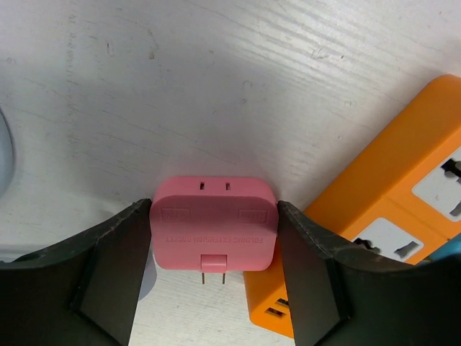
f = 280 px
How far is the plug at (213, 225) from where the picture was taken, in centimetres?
13.9 cm
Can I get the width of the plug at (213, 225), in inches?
2.4 in
